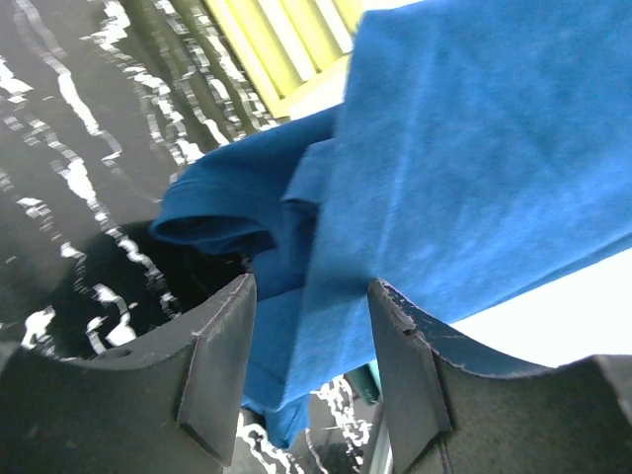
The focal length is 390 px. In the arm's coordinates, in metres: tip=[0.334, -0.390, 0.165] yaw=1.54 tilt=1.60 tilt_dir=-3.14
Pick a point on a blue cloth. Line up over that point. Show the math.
Blue cloth: at (466, 180)
Spot straight below the gripper: (96, 383)
Gap right in the picture ≈ 0.012 m
Gap up in the picture ≈ 0.032 m
Picture right, in the arm's axes = (cos(yaw), sin(yaw)) = (cos(1.54), sin(1.54)) = (0.031, 1.000)
Picture up, in the arm's axes = (-sin(yaw), cos(yaw)) = (-1.000, 0.031)
Move = gap right × picture right + gap up × picture up = 0.012 × (0.031, 1.000) + 0.032 × (-1.000, 0.031) = (-0.032, 0.013) m
Target = tip + move = (0.334, -0.390) + (-0.032, 0.013) = (0.302, -0.377) m
Length of the move = √((-0.032)² + 0.013²) = 0.035 m
Lined up before moving (within 0.02 m)? 0.035 ≥ 0.02, so no
